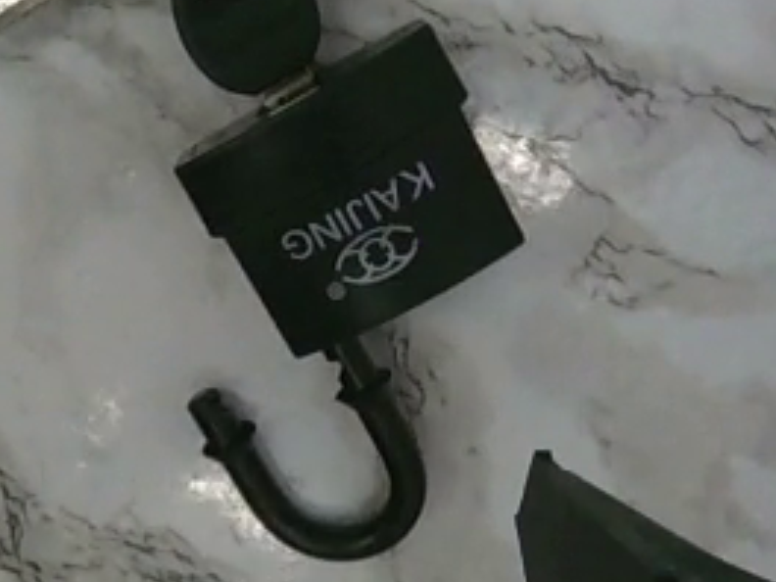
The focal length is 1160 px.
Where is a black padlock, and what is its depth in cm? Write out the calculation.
Pixel: (357, 201)
Opposite edges: (239, 258), (469, 133)
Apparent size = √((469 − 239)² + (258 − 133)²) = 262 px
Actual size ≈ 5.1 cm
Depth = focal length × actual size / apparent size = 1160 × 5.1 / 262 = 22.6 cm
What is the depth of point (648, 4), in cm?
23.4
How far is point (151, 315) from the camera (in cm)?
26.0
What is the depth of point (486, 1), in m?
0.236
